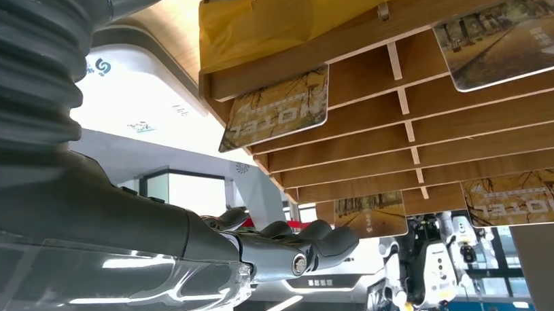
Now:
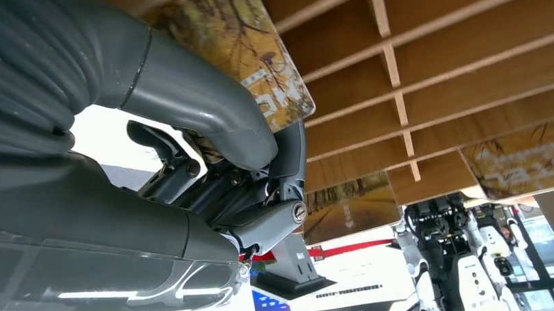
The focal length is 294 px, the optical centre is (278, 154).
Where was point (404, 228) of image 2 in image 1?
hidden
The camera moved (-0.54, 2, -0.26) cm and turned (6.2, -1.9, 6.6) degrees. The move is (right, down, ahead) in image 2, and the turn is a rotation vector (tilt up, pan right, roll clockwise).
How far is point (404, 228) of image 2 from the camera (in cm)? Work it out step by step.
Match in image 1: hidden, so can't triangulate
Depth by eye ≈ 190.9 cm
